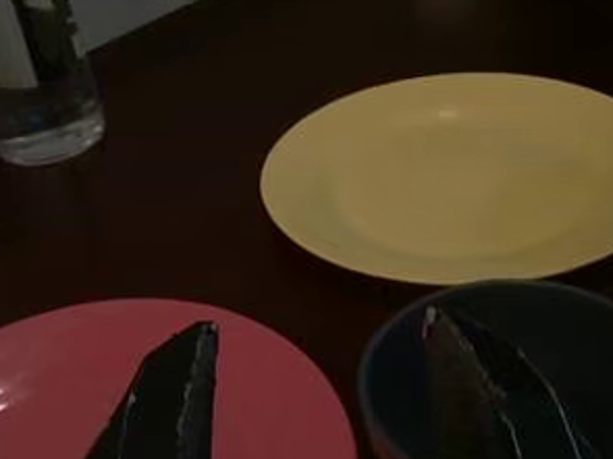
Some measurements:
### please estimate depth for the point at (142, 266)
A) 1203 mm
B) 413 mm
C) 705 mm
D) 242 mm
B)

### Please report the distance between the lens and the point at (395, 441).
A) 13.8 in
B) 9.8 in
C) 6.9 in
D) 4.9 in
B)

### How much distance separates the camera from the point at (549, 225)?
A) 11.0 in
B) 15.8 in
B)

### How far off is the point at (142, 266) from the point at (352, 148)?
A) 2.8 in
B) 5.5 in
B)

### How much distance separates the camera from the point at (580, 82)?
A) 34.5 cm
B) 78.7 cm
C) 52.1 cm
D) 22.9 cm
C)

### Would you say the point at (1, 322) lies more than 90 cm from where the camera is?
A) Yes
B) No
B)

